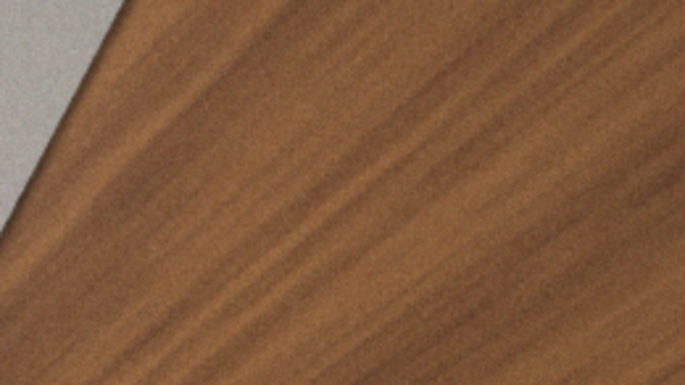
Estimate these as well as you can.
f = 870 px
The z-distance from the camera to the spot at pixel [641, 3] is 17.8 cm.
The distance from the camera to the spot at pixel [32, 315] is 20.4 cm.
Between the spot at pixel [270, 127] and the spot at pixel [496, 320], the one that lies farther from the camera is the spot at pixel [496, 320].
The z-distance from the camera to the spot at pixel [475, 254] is 20.6 cm.
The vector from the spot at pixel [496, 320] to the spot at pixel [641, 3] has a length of 8.1 cm.
